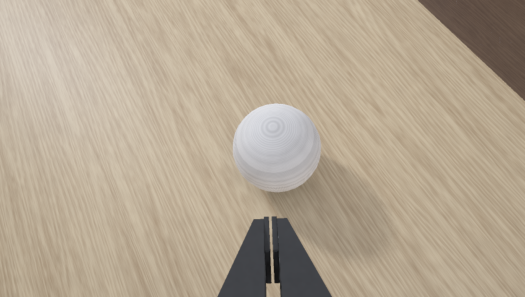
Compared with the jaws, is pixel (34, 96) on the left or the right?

Left

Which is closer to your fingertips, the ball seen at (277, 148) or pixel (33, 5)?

The ball seen at (277, 148)

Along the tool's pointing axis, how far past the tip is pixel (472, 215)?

~0.086 metres

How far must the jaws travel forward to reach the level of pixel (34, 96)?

~0.210 metres

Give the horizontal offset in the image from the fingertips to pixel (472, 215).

Right: 0.134 metres

